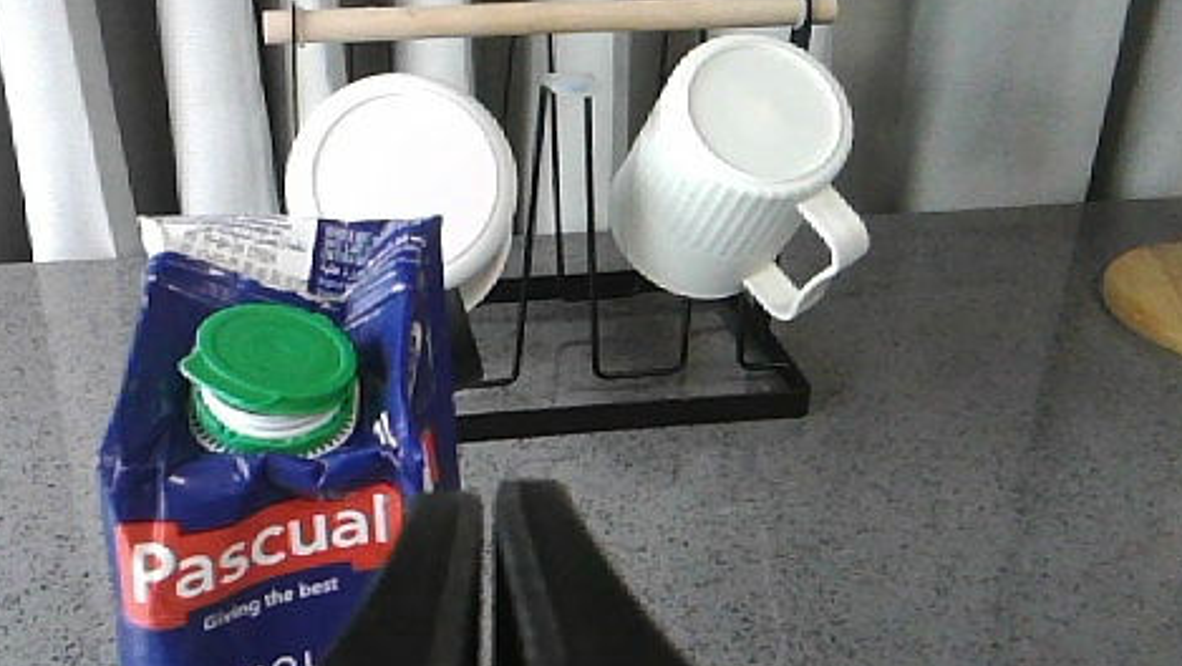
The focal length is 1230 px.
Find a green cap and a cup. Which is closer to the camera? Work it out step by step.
Green cap: pixel (268, 356), depth ≈ 22.9 cm
Cup: pixel (744, 142), depth ≈ 48.4 cm
Compare the depths: 22.9 < 48.4
Closer: green cap
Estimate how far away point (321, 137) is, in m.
0.461
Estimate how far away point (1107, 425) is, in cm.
56.0
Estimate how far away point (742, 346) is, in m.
0.599
